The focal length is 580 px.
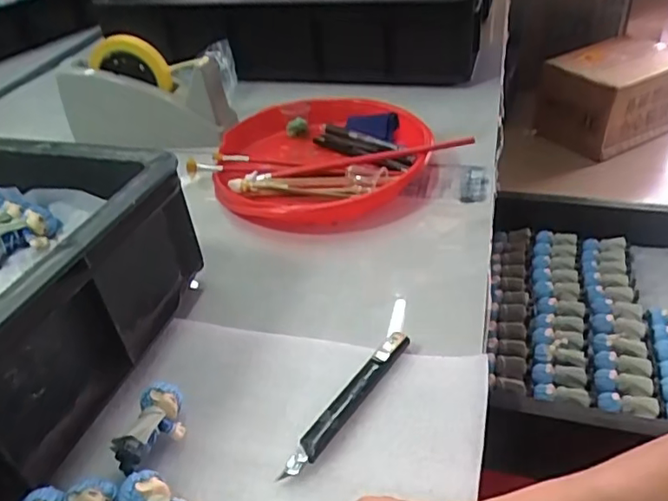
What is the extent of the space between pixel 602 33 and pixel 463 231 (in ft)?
7.935

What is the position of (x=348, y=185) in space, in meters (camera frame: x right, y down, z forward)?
(0.015, -0.069, 0.611)

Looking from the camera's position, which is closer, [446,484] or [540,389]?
[446,484]

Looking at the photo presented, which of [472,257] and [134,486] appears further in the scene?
[472,257]

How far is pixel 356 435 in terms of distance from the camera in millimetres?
376

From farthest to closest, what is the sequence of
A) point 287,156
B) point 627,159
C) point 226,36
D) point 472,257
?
point 627,159 → point 226,36 → point 287,156 → point 472,257

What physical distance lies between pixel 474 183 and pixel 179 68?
1.425ft

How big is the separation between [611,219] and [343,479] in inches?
26.23

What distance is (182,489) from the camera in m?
0.358

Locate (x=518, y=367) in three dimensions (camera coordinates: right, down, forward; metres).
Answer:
(0.210, 0.134, 0.658)

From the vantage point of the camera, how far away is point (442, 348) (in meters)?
0.434

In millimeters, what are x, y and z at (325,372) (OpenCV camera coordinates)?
(-6, 89, 423)

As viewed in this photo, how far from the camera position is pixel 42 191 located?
49.2 cm

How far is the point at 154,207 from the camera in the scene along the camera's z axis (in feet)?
1.456

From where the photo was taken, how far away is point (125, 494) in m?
0.331

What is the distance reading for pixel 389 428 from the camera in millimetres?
380

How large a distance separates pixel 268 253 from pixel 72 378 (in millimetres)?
224

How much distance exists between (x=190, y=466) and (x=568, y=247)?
651mm

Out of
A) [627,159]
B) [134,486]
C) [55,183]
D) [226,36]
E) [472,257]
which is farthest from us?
[627,159]

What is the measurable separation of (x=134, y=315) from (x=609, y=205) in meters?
0.714

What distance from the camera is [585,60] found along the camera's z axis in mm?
2487

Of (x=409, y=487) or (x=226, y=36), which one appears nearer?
(x=409, y=487)

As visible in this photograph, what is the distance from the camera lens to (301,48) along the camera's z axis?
0.824 m
